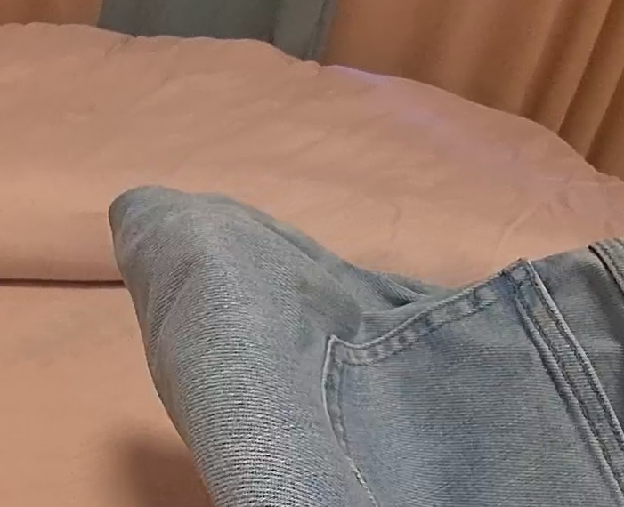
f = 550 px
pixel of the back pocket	x=489, y=437
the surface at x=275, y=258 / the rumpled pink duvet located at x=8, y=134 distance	15.3 inches
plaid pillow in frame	No
